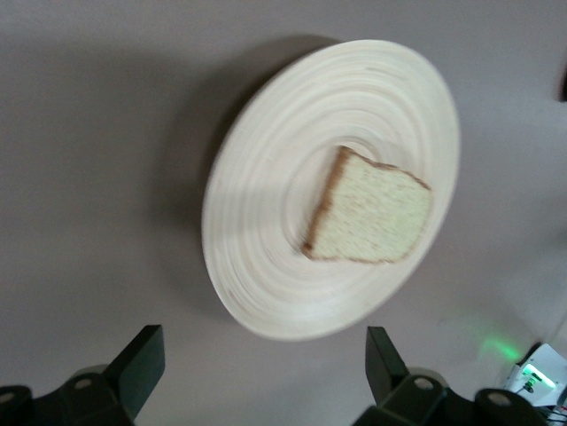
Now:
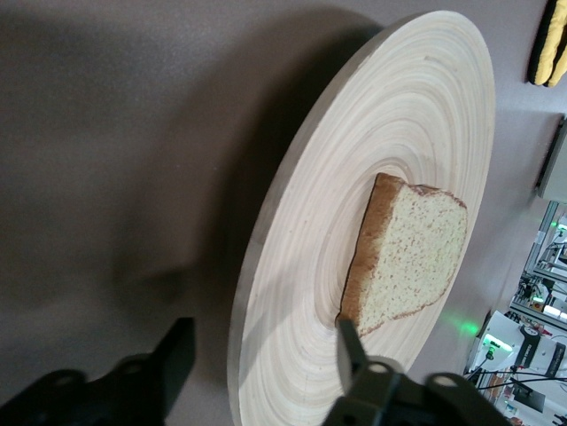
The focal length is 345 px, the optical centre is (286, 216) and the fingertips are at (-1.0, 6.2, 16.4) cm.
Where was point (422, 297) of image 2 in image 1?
[380, 252]
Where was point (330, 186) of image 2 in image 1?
[290, 143]
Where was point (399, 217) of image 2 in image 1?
[350, 178]
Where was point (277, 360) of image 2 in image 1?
[246, 252]
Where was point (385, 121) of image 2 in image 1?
[340, 108]
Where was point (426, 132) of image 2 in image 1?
[389, 123]
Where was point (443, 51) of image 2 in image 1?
[384, 65]
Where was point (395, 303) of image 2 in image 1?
[351, 247]
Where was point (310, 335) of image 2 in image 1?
[276, 245]
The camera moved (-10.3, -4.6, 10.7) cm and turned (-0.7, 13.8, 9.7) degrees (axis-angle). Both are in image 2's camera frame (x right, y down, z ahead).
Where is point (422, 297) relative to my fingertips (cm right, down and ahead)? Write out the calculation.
Match in image 1: (380, 252)
Lens distortion: small
Corrected for the turn = (380, 252) rotated by (0.7, -13.8, -9.7) degrees = (299, 238)
Shift in x = 299 - 422 = -123 px
Pixels from centre = 299 - 286 = 13 px
Depth = (focal length * move right - pixels from centre * move ahead) / shift = (345 * (-10.3) - 13 * 10.7) / (-123) = (-3553.5 - 139.1) / (-123) = -3692.6 / (-123) = 30.0 cm
Right of the camera = (x - centre x) * depth / focal length = (422 - 286) * 30.0 / 345 = 11.8 cm
Down from the camera = (y - centre y) * depth / focal length = (297 - 216) * 30.0 / 345 = 7.0 cm
From the fingertips = (right, down, depth) - fingertips = (11.8, 7.0, 30.0) - (-1.0, 6.2, 16.4) = (12.8, 0.8, 13.6) cm
Would closing now pinch that exact spot? no
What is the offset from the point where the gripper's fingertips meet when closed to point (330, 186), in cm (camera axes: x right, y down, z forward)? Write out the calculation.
Match in image 1: (290, 143)
Lens distortion: small
Corrected for the turn = (290, 143) rotated by (0.7, -13.8, -9.7) degrees = (192, 144)
Shift in x = 192 - 330 = -138 px
Pixels from centre = 192 - 286 = -94 px
Depth = (focal length * move right - pixels from centre * move ahead) / shift = (345 * (-10.3) - (-94) * 10.7) / (-138) = (-3553.5 - (-1005.8)) / (-138) = -2547.7 / (-138) = 18.5 cm
Right of the camera = (x - centre x) * depth / focal length = (330 - 286) * 18.5 / 345 = 2.4 cm
Down from the camera = (y - centre y) * depth / focal length = (186 - 216) * 18.5 / 345 = -1.6 cm
From the fingertips = (right, down, depth) - fingertips = (2.4, -1.6, 18.5) - (-1.0, 6.2, 16.4) = (3.4, -7.8, 2.1) cm
Would closing now pinch that exact spot? no
